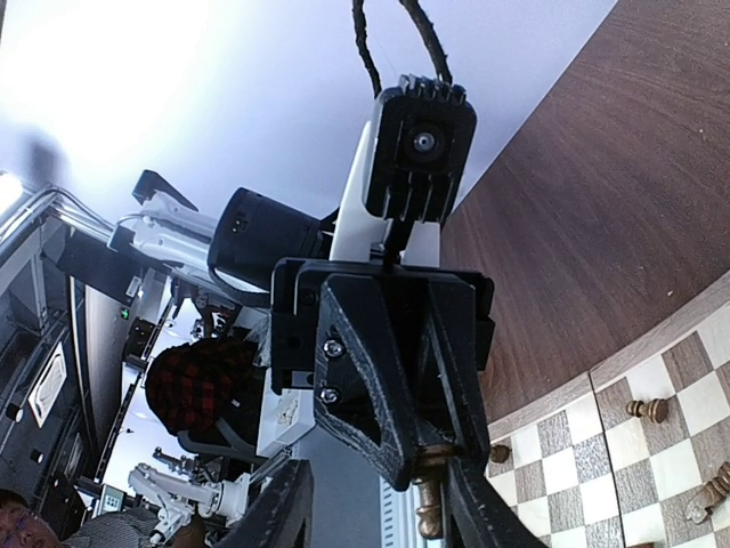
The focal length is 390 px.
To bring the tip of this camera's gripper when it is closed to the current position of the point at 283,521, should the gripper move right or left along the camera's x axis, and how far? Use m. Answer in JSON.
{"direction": "left", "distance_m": 0.020}

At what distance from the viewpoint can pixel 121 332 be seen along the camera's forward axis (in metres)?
4.502

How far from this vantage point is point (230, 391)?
1.325 metres

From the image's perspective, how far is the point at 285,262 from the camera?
0.162m

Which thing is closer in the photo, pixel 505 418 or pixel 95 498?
pixel 505 418

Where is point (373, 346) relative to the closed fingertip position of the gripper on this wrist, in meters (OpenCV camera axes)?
(-0.001, -0.031, 0.025)

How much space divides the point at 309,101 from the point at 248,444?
1.278 m

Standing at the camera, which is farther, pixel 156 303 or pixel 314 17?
pixel 156 303

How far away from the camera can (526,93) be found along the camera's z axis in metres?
0.506

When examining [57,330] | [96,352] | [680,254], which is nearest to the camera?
[680,254]

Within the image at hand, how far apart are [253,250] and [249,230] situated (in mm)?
12

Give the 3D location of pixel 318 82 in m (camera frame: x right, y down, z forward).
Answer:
(-0.076, -0.274, 0.517)

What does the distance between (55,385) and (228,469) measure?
8.488 ft

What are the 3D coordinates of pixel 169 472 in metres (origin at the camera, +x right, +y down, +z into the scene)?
(-1.510, 1.506, 2.366)

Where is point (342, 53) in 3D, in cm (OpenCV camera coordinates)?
(-4.0, -30.8, 48.8)

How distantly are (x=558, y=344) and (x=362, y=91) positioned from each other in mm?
429

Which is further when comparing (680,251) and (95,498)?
(95,498)

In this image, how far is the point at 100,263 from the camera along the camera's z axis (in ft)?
2.470

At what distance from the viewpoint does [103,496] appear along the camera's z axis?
208.1cm

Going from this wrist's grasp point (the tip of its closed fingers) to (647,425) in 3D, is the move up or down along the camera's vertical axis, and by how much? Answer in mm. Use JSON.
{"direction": "down", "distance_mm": 45}

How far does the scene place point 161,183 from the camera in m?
0.353

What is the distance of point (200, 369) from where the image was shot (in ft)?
4.210

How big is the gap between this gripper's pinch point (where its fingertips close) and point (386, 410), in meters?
0.019

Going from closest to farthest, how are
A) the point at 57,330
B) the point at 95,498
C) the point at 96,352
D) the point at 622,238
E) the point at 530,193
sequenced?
the point at 622,238 → the point at 530,193 → the point at 95,498 → the point at 57,330 → the point at 96,352

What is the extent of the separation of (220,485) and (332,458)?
0.552m

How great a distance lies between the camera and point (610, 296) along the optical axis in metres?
0.288

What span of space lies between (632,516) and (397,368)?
20.6 centimetres
